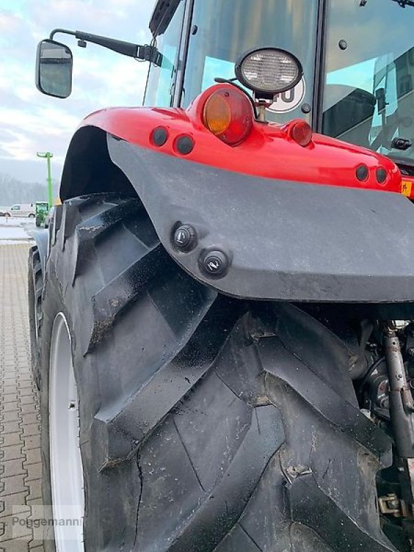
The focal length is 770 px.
**Question:** Would a 1.2 feet slot accommodate the round headlamp located at 268,70 widthwise?
**Answer:** yep

**Question:** What's the distance to the red tractor fender located at 252,150 from the camera position, in feet?
**Answer:** about 5.6 feet

**Question:** The round headlamp located at 268,70 is how far from the camera, in feet?
**Answer:** about 5.8 feet

